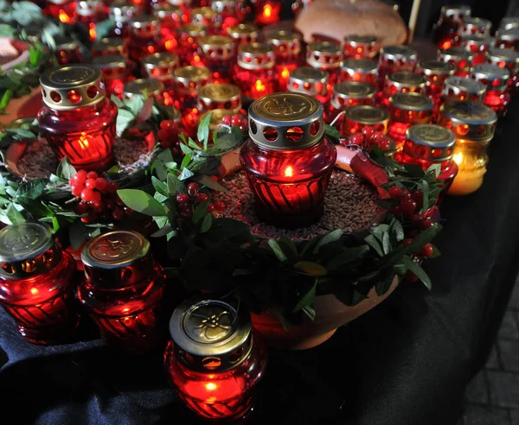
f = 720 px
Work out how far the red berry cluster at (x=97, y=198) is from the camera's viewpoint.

68.1 centimetres

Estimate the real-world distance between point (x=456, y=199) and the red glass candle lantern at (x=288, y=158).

34.7 centimetres

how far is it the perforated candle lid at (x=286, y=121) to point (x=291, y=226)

12.0 centimetres

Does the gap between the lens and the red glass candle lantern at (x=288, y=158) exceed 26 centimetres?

yes

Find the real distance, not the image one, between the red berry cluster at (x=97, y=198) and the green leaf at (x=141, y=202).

6.5 centimetres

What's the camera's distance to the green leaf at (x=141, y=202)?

63.9 centimetres

